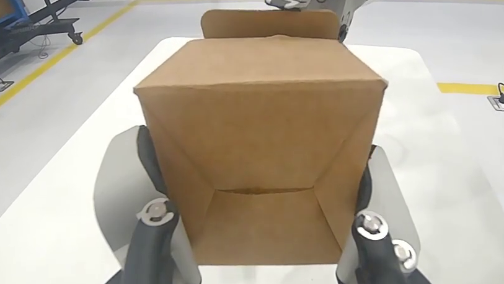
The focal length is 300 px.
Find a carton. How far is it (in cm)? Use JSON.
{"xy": [259, 117], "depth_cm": 10.0}
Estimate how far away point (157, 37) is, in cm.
228.0
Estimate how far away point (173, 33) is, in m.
2.32
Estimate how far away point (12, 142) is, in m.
1.44
